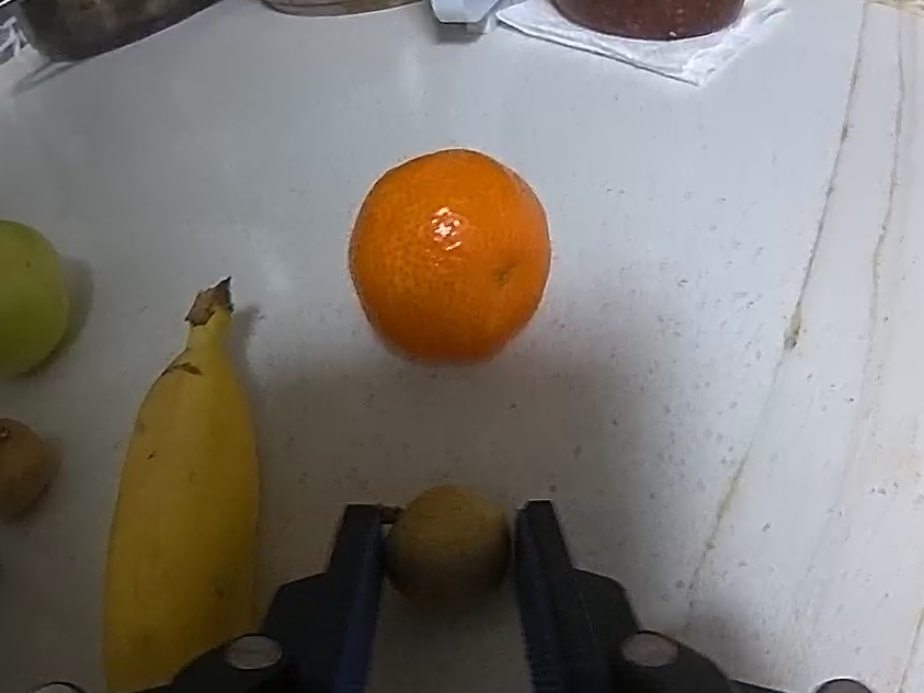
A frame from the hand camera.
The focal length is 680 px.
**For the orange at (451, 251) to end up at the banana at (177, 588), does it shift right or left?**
Left.

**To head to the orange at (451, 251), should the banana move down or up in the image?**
Up.

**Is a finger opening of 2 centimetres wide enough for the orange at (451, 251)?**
No.

